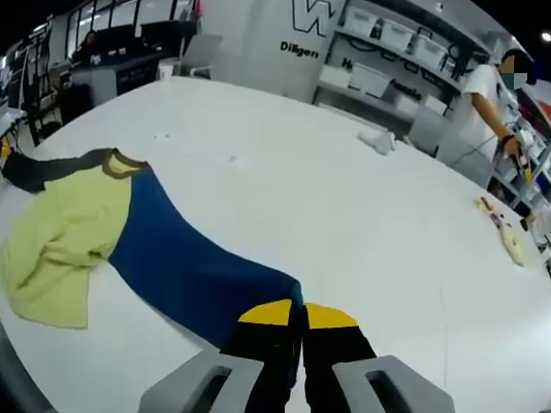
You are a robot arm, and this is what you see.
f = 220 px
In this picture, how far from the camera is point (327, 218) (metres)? About 0.397 m from the camera.
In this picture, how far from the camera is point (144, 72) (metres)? About 1.735 m from the camera.
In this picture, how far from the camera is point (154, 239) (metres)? About 0.286 m from the camera.
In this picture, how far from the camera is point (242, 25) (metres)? About 1.751 m from the camera.
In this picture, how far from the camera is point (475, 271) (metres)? About 0.357 m from the camera.
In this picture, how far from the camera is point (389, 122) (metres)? About 2.092 m from the camera.
